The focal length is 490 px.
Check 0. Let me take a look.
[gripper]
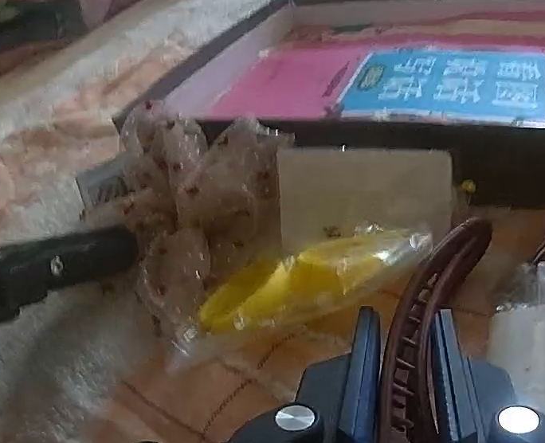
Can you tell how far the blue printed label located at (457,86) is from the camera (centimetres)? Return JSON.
{"answer_cm": 25.5}
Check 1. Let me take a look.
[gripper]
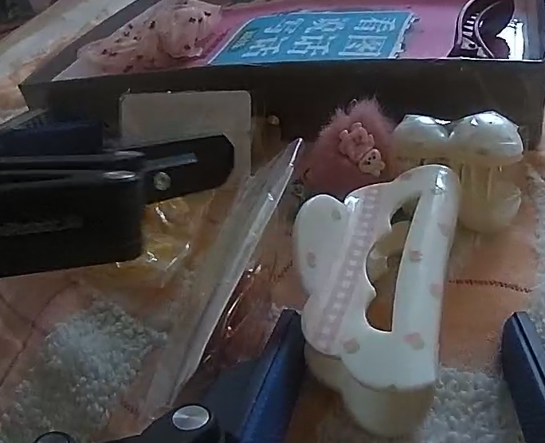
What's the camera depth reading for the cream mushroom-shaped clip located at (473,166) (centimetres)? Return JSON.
{"answer_cm": 13.6}
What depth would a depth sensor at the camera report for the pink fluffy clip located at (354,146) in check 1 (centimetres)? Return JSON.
{"answer_cm": 15.5}
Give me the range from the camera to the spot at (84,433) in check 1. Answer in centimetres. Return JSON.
{"answer_cm": 13.5}
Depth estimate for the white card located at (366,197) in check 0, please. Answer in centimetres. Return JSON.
{"answer_cm": 17.3}
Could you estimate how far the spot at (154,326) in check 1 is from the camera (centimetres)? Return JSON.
{"answer_cm": 15.6}
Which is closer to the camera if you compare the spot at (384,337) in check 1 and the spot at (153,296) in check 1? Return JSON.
{"answer": "spot at (384,337) in check 1"}
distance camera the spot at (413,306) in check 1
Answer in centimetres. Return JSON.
{"answer_cm": 10.2}
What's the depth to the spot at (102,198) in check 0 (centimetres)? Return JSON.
{"answer_cm": 22.3}
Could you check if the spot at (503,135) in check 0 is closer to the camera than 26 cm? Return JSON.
{"answer": true}
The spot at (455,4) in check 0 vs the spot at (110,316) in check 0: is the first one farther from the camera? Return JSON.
{"answer": true}
